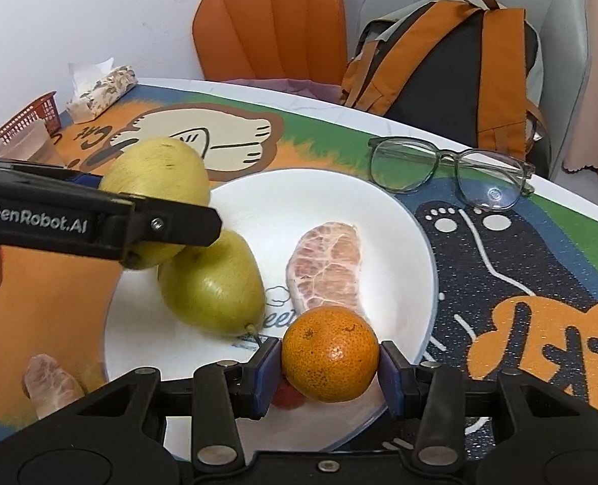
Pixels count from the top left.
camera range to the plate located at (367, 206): 0.24 m
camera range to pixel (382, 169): 0.31 m
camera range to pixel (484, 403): 0.08 m
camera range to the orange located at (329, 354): 0.13 m
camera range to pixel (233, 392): 0.09 m
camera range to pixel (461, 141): 0.48 m
